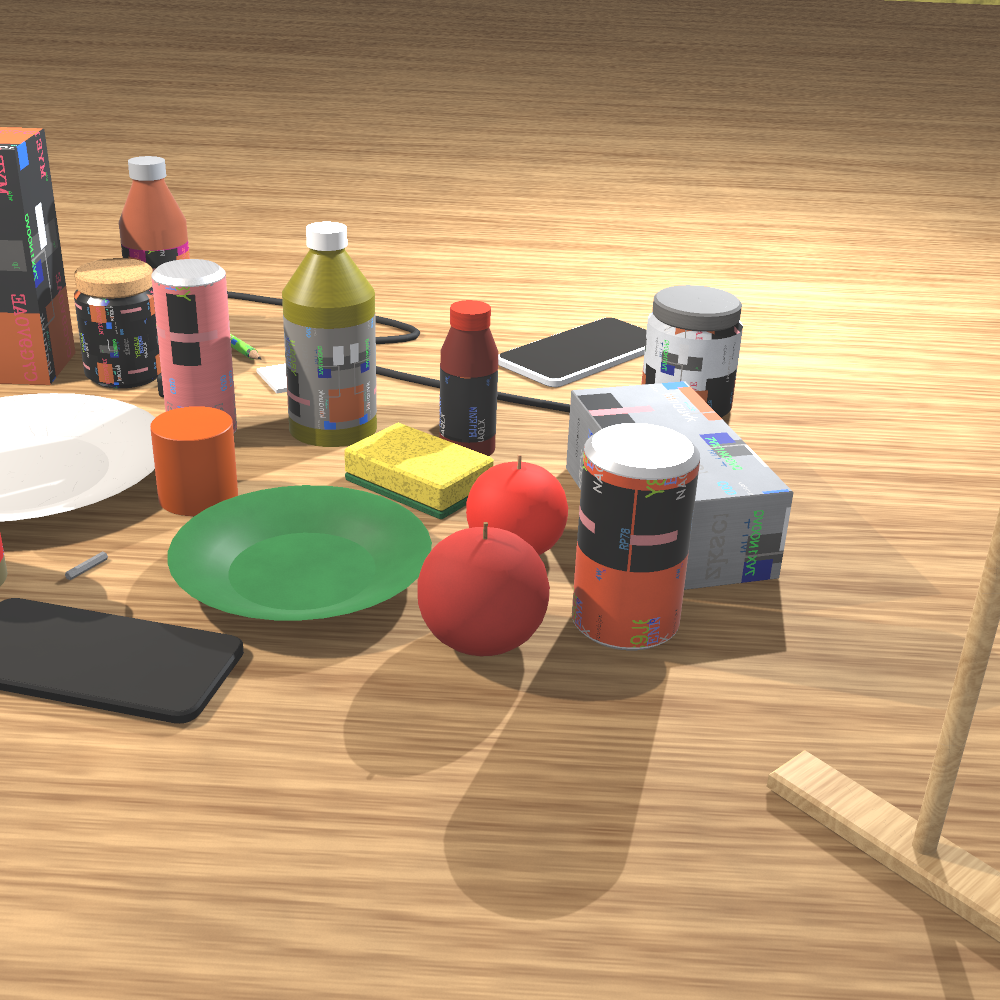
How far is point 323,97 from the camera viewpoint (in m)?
2.130

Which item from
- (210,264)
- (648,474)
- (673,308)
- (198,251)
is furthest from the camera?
(198,251)

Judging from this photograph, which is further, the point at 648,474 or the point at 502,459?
the point at 502,459

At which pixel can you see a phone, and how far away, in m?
(112, 660), 0.700 m

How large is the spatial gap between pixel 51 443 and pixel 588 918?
1.927ft

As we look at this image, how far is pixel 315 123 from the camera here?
1.952m

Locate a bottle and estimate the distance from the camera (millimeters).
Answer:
[469, 379], 918 millimeters

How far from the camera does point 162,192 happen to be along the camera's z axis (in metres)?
1.044

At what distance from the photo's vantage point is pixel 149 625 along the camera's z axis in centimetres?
73.1

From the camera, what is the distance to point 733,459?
821 millimetres

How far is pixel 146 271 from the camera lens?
3.348ft

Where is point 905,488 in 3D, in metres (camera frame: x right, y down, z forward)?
(0.305, -0.009, 0.934)

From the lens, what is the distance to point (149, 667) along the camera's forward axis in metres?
0.696

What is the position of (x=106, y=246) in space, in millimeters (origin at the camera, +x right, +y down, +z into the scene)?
(-436, -281, 1377)

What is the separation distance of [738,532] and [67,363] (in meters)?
0.624

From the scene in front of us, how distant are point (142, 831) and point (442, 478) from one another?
347mm

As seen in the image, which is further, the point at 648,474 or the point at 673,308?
the point at 673,308

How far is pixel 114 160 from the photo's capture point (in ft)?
5.604

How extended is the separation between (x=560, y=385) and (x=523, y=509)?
0.310 meters
